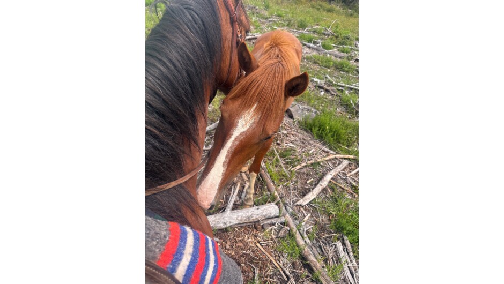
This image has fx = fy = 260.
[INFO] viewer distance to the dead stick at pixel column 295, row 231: 2.1 m
